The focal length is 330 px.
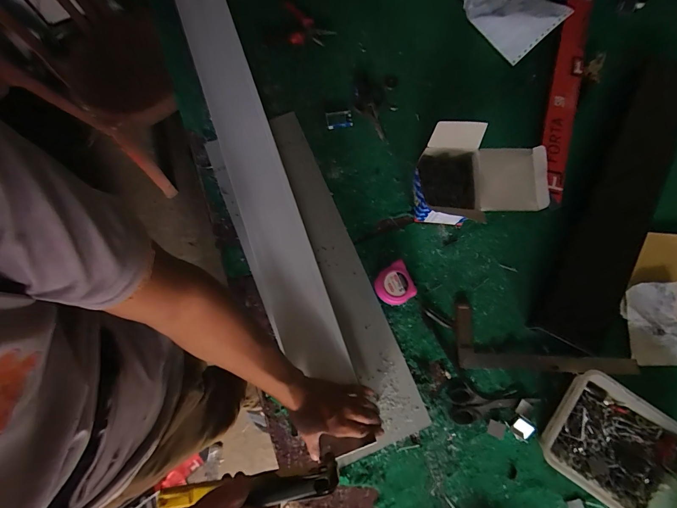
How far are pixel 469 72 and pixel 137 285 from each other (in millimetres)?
773

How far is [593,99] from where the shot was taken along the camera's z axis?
2.218 feet

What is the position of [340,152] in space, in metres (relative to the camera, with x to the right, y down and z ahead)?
(0.005, -0.205, 0.673)

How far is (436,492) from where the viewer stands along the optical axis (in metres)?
0.555

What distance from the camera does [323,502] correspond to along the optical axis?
560 millimetres

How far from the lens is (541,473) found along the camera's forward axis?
1.822ft

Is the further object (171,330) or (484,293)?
(484,293)

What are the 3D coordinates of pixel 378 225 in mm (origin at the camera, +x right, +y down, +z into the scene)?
(79, -56, 653)

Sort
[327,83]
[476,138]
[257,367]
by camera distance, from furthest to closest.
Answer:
1. [327,83]
2. [476,138]
3. [257,367]

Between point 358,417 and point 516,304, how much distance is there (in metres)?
0.353

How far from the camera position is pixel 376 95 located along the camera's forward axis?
694mm

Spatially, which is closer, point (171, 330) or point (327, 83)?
point (171, 330)

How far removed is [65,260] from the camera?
8.20 inches

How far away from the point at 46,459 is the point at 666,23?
1.177 meters

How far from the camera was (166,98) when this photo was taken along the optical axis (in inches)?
37.66

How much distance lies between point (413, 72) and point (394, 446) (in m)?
0.743

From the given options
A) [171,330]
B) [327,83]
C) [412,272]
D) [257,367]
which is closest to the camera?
[171,330]

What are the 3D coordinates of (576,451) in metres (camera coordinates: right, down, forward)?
(0.383, 0.318, 0.534)

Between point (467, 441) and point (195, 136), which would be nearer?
point (467, 441)

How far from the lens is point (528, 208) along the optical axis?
0.554 metres

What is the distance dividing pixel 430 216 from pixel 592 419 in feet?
1.398

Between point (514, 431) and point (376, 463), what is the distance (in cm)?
24.3

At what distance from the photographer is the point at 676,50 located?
26.33 inches
